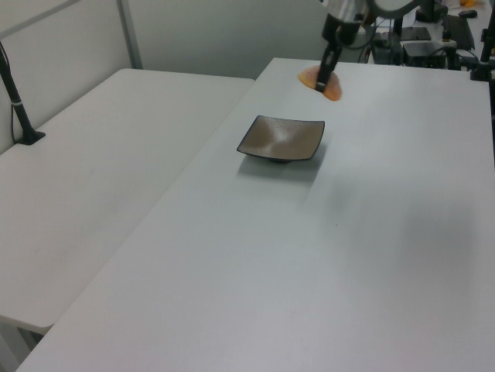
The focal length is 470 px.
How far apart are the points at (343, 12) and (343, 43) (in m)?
0.069
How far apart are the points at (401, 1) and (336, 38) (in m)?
0.193
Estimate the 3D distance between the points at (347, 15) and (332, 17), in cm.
5.2
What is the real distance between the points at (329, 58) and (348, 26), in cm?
7.5
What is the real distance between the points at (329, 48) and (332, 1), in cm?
9.8
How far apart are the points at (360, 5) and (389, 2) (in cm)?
12.5
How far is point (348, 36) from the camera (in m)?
1.012
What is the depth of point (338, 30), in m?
1.006
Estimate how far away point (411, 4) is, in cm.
84.4
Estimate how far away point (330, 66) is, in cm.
102.7
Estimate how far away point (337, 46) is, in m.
1.027
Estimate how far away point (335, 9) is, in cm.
98.3
